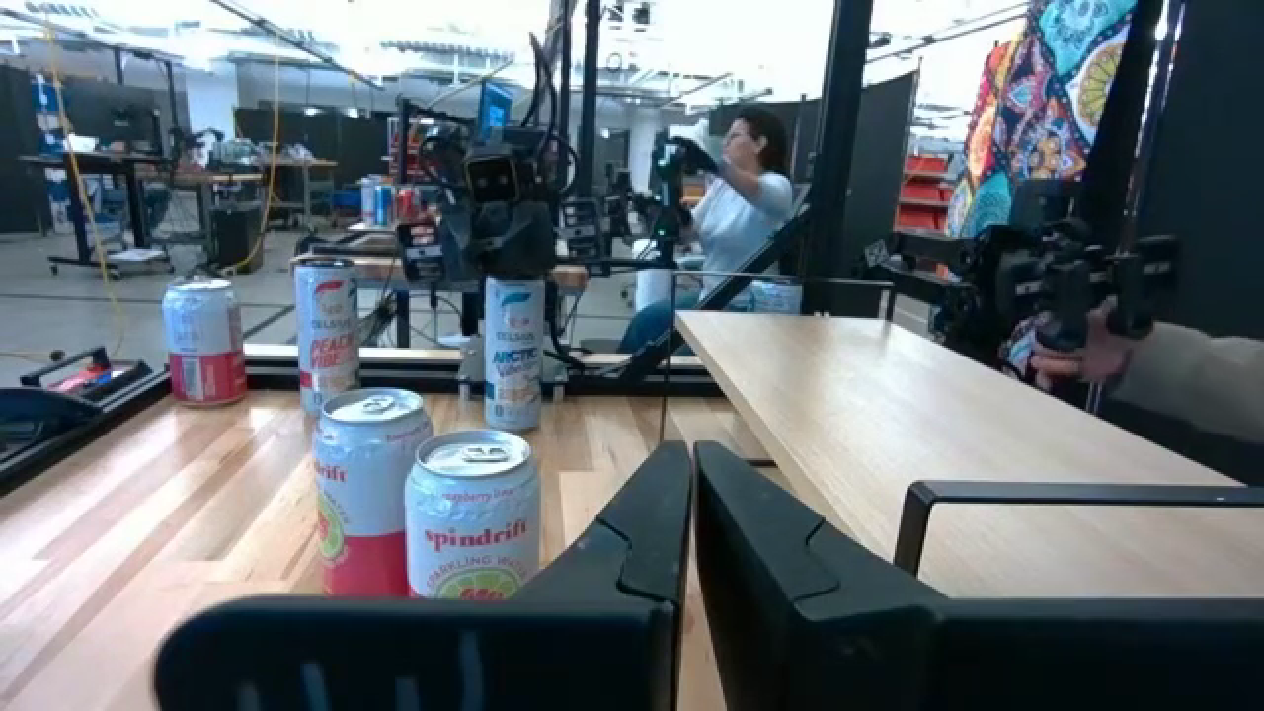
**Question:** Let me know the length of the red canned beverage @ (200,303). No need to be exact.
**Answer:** 128 millimetres.

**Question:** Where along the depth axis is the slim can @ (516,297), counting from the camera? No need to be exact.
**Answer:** 611 millimetres.

